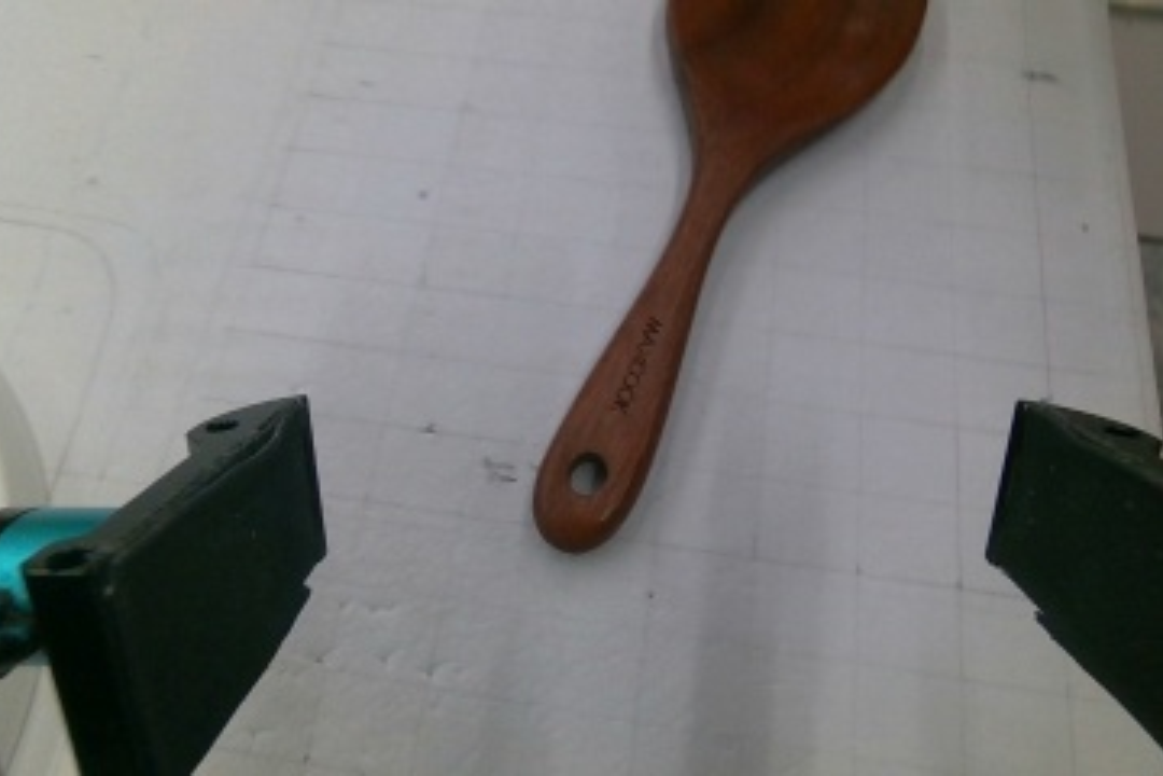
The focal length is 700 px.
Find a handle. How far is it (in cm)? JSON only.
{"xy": [596, 460], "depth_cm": 16.4}
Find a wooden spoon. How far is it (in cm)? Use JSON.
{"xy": [783, 59], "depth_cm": 19.4}
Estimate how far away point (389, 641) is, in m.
0.16
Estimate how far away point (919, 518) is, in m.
0.17
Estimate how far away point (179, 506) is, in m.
0.06
